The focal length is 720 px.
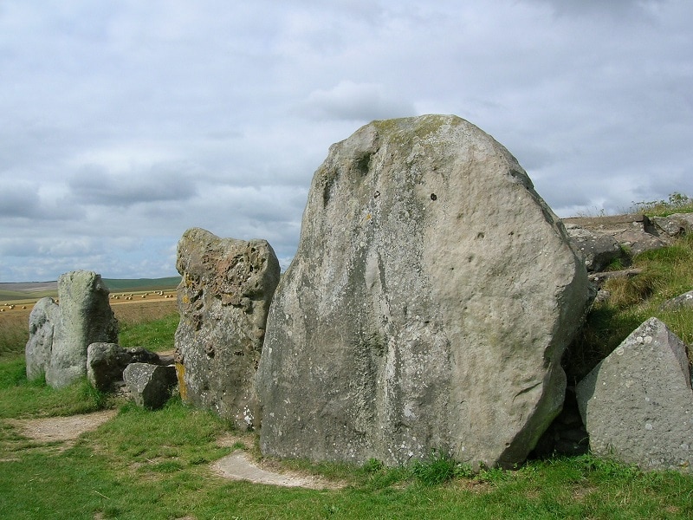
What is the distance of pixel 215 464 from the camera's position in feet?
34.1

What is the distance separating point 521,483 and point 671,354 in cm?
213

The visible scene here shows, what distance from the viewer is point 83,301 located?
659 inches

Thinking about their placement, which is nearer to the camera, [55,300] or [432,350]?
[432,350]

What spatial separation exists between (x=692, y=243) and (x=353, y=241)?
8.15 metres

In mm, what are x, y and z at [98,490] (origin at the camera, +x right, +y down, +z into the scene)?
(-3248, 3010, 9367)

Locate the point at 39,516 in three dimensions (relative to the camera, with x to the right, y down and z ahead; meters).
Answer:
(-3.59, 3.00, 8.36)

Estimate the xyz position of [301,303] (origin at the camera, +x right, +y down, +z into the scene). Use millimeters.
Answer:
(-630, 617, 10102)

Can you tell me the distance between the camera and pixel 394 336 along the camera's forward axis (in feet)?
29.6

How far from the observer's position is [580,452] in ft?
27.5

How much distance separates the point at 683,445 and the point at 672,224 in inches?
354

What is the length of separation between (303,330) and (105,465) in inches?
144

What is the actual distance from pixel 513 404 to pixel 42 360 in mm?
13455

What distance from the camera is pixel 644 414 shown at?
305 inches

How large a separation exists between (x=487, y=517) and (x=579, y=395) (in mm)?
2081

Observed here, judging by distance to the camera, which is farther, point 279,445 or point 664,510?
point 279,445

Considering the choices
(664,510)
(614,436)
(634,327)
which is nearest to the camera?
(664,510)

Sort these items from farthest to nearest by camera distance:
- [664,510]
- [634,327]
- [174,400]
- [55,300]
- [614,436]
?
[55,300]
[174,400]
[634,327]
[614,436]
[664,510]

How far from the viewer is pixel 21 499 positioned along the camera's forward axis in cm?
901

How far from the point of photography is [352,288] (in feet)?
31.2

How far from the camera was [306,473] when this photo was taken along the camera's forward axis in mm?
9484

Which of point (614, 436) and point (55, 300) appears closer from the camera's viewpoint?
point (614, 436)

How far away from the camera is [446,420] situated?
848cm
